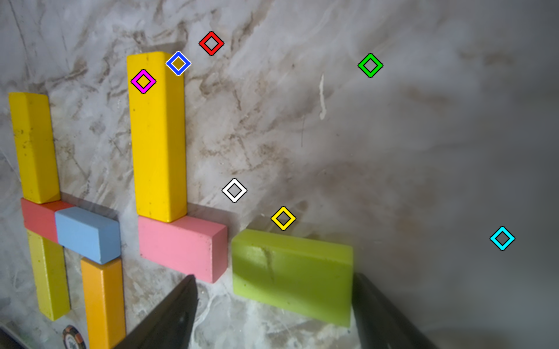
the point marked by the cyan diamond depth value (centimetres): 7.4
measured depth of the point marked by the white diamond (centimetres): 11.5
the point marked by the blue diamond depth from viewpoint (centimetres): 11.1
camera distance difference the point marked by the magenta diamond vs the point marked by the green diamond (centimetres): 2.8
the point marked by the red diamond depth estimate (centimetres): 10.8
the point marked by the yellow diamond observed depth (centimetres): 10.6
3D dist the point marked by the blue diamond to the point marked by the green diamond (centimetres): 10.0
